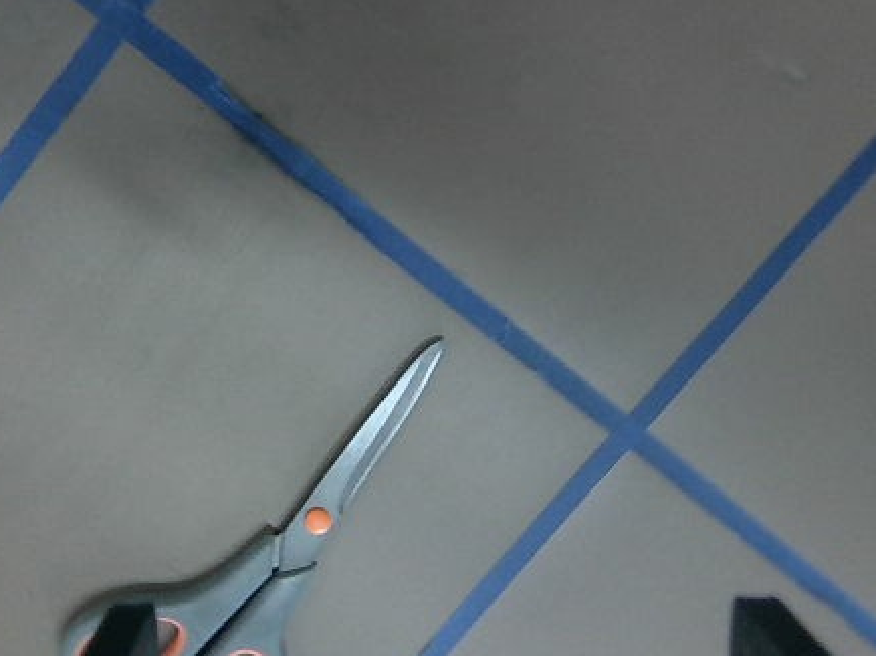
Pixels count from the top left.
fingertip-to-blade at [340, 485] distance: 19.2 cm
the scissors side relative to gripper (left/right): left
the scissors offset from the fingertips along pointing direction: 18.3 cm
